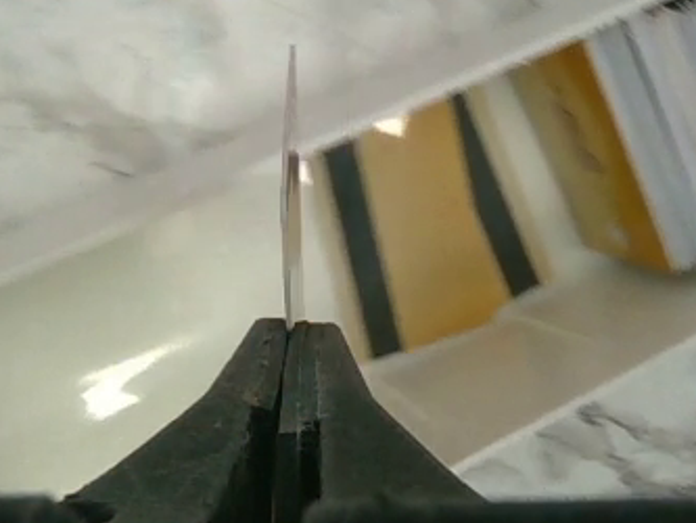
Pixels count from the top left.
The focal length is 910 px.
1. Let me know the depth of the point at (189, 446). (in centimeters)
9.2
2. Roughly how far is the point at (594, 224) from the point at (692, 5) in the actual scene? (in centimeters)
8.1
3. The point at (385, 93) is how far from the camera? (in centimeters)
28.6
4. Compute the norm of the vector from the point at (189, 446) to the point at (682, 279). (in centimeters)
24.1
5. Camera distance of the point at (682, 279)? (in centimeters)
29.7
